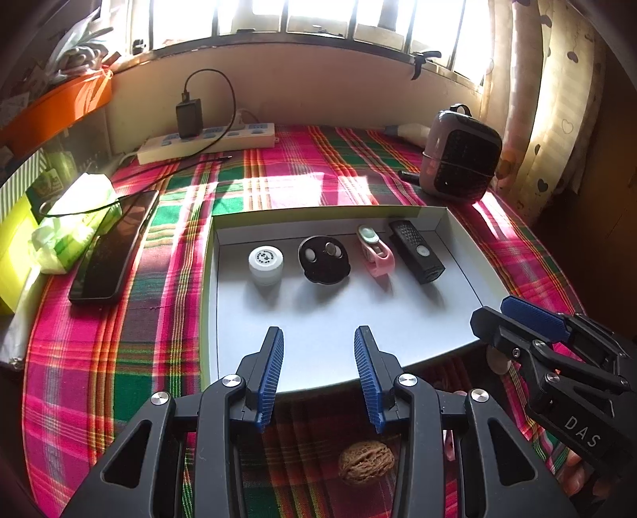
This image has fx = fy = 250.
> If the white power strip slides right in the image, does the sideways gap between it and the pink-and-mint clip get smaller?
yes
> If a cursor moved straight across the picture from left to right, would it pass the pink-and-mint clip before the white power strip?
no
> Knock the dark phone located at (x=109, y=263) into the white round cap located at (x=264, y=259): which way does the white round cap located at (x=264, y=259) go on camera, left or right?
right
> Sweeping a ruler's edge top-to-bottom across the picture, which object does it meet first, the white power strip or the dark phone?
the white power strip
> If a depth map placed the dark phone at the distance where the white power strip really is, would the mapped distance for the dark phone be too high or too low?
too high
> Would the dark phone be in the half of this photo touching the neighbouring image if the neighbour went on the right?
no
